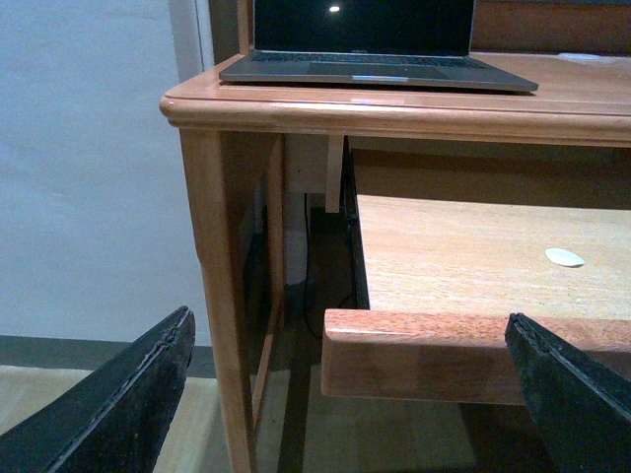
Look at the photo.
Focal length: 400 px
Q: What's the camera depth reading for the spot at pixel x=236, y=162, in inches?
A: The spot at pixel x=236, y=162 sits about 15.3 in away.
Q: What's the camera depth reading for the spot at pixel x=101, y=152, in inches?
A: The spot at pixel x=101, y=152 sits about 25.5 in away.
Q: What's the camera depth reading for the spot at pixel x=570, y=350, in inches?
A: The spot at pixel x=570, y=350 sits about 3.3 in away.
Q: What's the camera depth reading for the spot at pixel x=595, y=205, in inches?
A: The spot at pixel x=595, y=205 sits about 13.8 in away.
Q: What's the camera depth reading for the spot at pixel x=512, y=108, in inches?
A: The spot at pixel x=512, y=108 sits about 12.3 in away.
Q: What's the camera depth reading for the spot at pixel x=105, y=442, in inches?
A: The spot at pixel x=105, y=442 sits about 2.6 in away.
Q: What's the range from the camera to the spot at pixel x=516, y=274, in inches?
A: 10.1 in, roughly.
